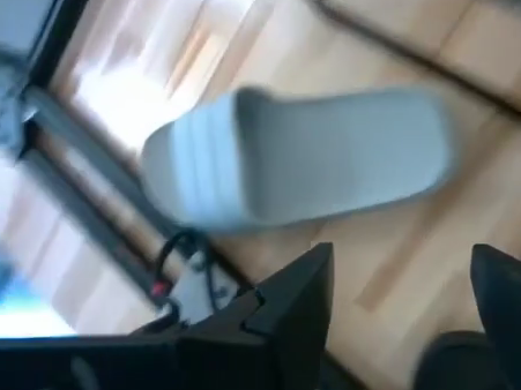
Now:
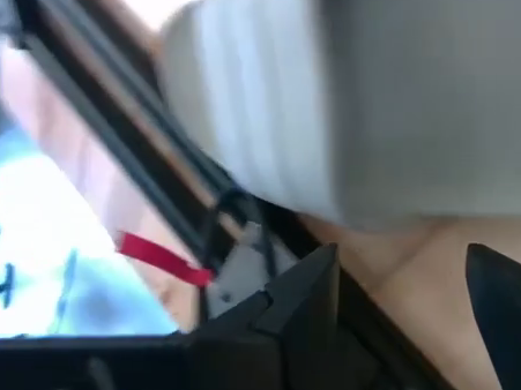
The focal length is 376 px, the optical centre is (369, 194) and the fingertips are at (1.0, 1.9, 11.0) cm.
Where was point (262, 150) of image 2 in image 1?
[207, 189]
